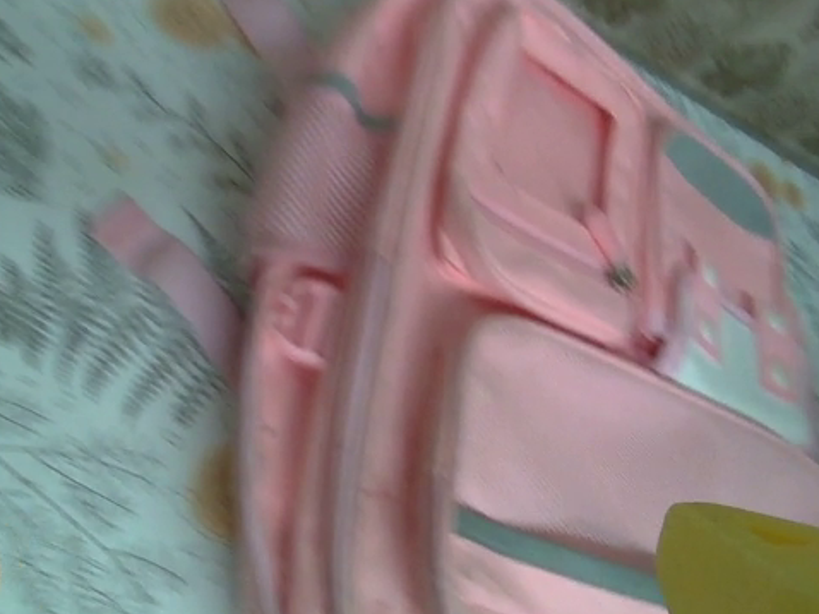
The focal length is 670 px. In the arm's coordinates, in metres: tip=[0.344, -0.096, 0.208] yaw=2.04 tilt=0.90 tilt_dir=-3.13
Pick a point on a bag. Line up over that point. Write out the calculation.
Bag: at (532, 395)
Going straight down, the gripper lands at: (80, 529)
Offset right in the image ~ 0.146 m
Offset up in the image ~ 0.046 m
Image right, in the arm's axes = (cos(yaw), sin(yaw)) = (cos(2.04), sin(2.04)) = (-0.452, 0.892)
Image up, in the arm's axes = (-sin(yaw), cos(yaw)) = (-0.892, -0.452)
Move = offset right * image right + offset up * image up = 0.146 * (-0.452, 0.892) + 0.046 * (-0.892, -0.452) = (-0.107, 0.109) m
Goal = tip + move = (0.344, -0.096) + (-0.107, 0.109) = (0.237, 0.013) m
Length of the move = sqrt((-0.107)**2 + 0.109**2) = 0.153 m
Lined up before the move (within 0.02 m)? 0.153 >= 0.02, so no
